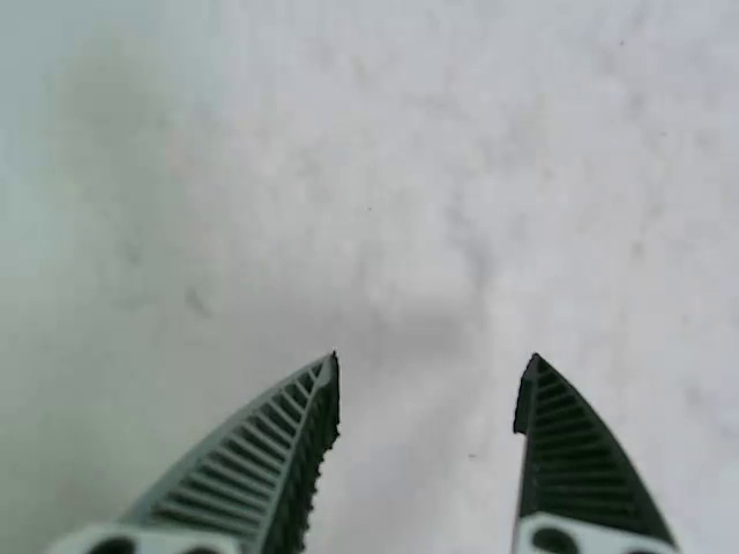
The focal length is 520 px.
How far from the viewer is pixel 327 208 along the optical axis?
138mm

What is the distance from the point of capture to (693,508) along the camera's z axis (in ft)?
0.43

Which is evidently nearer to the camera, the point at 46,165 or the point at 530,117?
the point at 530,117

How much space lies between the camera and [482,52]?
129 mm

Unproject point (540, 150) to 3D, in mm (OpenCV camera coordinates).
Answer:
(45, -30, 130)

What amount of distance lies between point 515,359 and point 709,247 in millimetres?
53

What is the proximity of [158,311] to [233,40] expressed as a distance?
77mm

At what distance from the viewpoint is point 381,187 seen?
0.445ft

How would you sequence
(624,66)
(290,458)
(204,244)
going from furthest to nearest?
1. (204,244)
2. (624,66)
3. (290,458)

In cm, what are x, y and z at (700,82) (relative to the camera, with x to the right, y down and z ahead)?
(8.0, -4.4, 12.3)

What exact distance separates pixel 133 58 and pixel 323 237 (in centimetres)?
7.2

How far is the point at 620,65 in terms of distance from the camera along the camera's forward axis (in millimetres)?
125

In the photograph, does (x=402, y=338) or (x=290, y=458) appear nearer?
(x=290, y=458)

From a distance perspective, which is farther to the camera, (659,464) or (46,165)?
(46,165)

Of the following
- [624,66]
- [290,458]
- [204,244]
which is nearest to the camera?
[290,458]

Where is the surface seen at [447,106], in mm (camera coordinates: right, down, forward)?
(22, -41, 132)

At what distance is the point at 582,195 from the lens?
0.13m

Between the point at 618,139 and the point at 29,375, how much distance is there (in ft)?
0.58

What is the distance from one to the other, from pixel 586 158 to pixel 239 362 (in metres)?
0.10

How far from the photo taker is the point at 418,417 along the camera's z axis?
0.14 metres

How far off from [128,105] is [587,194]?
0.406ft

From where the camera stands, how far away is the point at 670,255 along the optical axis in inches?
5.02

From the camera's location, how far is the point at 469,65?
0.427 ft
